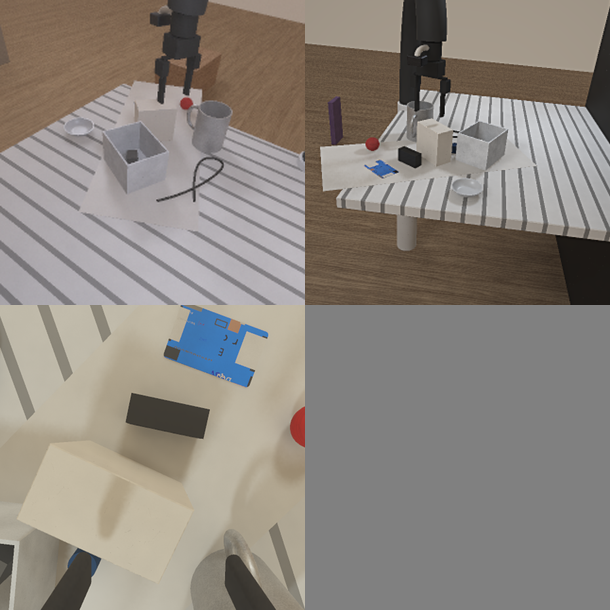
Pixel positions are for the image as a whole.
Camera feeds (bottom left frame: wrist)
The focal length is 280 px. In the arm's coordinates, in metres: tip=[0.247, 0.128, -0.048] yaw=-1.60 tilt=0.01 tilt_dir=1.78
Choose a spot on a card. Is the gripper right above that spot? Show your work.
Card: at (215, 344)
Going straight down, the gripper lands at: (158, 555)
Gap right in the image ≈ 0.049 m
Gap up in the image ≈ 0.160 m
Image right, in the arm's axes = (cos(yaw), sin(yaw)) = (cos(-1.60), sin(-1.60)) = (-0.029, -1.000)
Image up, in the arm's axes = (-sin(yaw), cos(yaw)) = (1.000, -0.029)
Move = gap right · image right + gap up · image up = 0.049 · (-0.029, -1.000) + 0.160 · (1.000, -0.029) = (0.159, -0.054) m
Goal = tip + move = (0.247, 0.128) + (0.159, -0.054) = (0.406, 0.074) m
Length of the move = √(0.159² + (-0.054)²) = 0.168 m
Lined up (within 0.02 m)? 0.168 ≥ 0.02, so no
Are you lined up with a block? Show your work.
Block: at (167, 416)
Going straight down, the gripper lands at: (158, 555)
Gap right in the image ≈ 0.005 m
Gap up in the image ≈ 0.089 m
Image right, in the arm's axes = (cos(yaw), sin(yaw)) = (cos(-1.60), sin(-1.60)) = (-0.029, -1.000)
Image up, in the arm's axes = (-sin(yaw), cos(yaw)) = (1.000, -0.029)
Move = gap right · image right + gap up · image up = 0.005 · (-0.029, -1.000) + 0.089 · (1.000, -0.029) = (0.089, -0.008) m
Goal = tip + move = (0.247, 0.128) + (0.089, -0.008) = (0.336, 0.120) m
Length of the move = √(0.089² + (-0.008)²) = 0.089 m
Lined up (within 0.02 m)? 0.089 ≥ 0.02, so no
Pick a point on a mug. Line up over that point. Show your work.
Mug: at (213, 578)
Going straight down, the gripper lands at: (158, 555)
Gap right in the image ≈ 0.046 m
Gap up in the image ≈ -0.045 m
Image right, in the arm's axes = (cos(yaw), sin(yaw)) = (cos(-1.60), sin(-1.60)) = (-0.029, -1.000)
Image up, in the arm's axes = (-sin(yaw), cos(yaw)) = (1.000, -0.029)
Move = gap right · image right + gap up · image up = 0.046 · (-0.029, -1.000) + (-0.045) · (1.000, -0.029) = (-0.046, -0.045) m
Goal = tip + move = (0.247, 0.128) + (-0.046, -0.045) = (0.201, 0.083) m
Length of the move = √((-0.046)² + (-0.045)²) = 0.064 m
Lined up to begin with (within 0.02 m)? 0.064 ≥ 0.02, so no
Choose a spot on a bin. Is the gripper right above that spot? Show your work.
Bin: at (0, 529)
Going straight down, the gripper lands at: (158, 555)
Gap right in the image ≈ -0.115 m
Gap up in the image ≈ 0.003 m
Image right, in the arm's axes = (cos(yaw), sin(yaw)) = (cos(-1.60), sin(-1.60)) = (-0.029, -1.000)
Image up, in the arm's axes = (-sin(yaw), cos(yaw)) = (1.000, -0.029)
Move = gap right · image right + gap up · image up = -0.115 · (-0.029, -1.000) + 0.003 · (1.000, -0.029) = (0.006, 0.115) m
Goal = tip + move = (0.247, 0.128) + (0.006, 0.115) = (0.253, 0.243) m
Length of the move = √(0.006² + 0.115²) = 0.115 m
Lined up (within 0.02 m)? 0.115 ≥ 0.02, so no
